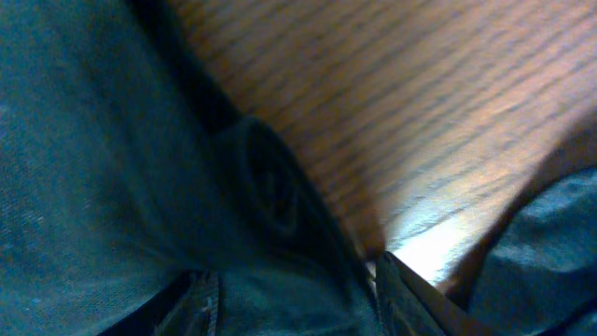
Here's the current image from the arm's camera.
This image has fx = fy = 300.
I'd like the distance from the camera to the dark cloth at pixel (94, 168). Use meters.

Roughly 0.087 meters from the viewpoint.

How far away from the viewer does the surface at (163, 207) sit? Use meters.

About 0.088 meters.

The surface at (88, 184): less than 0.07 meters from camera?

no

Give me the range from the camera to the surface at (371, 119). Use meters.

The depth is 0.082 meters.

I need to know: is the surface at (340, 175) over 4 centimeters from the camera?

yes

